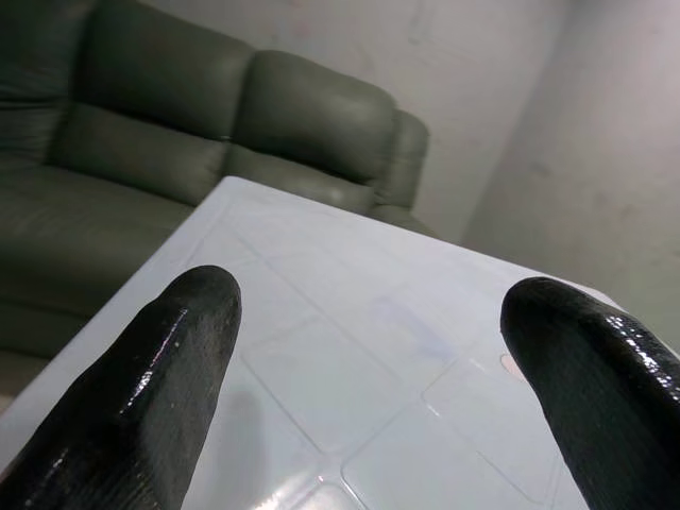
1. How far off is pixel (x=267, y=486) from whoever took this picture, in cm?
22.3 cm
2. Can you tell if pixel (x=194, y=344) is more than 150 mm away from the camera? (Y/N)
N
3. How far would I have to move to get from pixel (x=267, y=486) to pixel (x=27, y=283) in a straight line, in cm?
96.3 cm
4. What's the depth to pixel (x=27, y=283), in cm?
93.2 cm
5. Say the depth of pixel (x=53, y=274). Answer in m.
0.927 m
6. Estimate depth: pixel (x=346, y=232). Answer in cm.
68.9 cm
